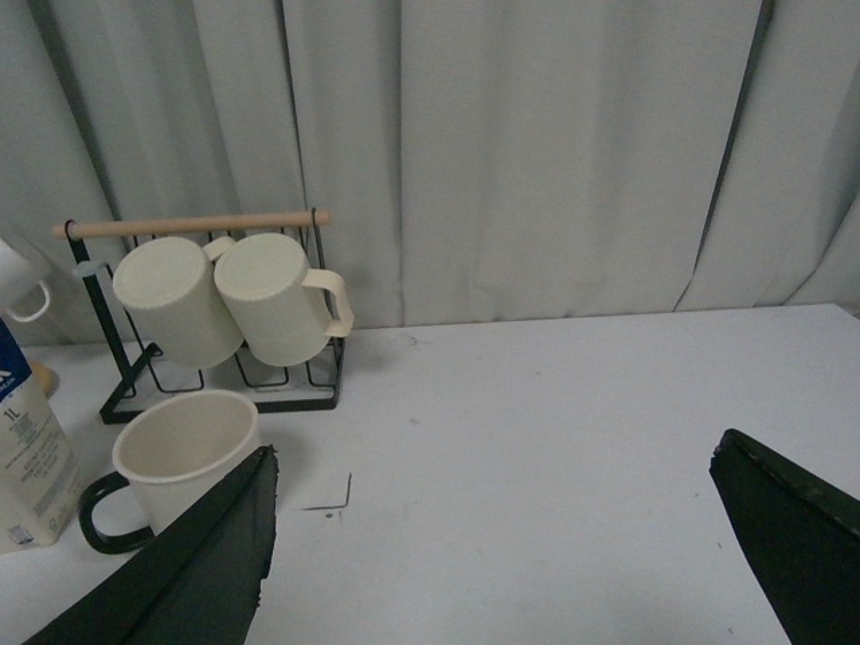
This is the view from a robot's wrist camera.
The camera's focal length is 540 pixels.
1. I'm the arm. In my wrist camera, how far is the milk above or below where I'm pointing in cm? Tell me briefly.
Just 21.3 centimetres down.
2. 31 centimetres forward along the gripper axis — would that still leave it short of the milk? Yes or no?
No.
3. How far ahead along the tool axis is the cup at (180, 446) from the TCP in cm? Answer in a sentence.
That'd be 22.9 centimetres.
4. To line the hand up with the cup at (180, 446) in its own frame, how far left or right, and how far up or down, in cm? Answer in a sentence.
It's 19.9 centimetres left and 21.0 centimetres down.
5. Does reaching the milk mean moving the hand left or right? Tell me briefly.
Left, that's it.
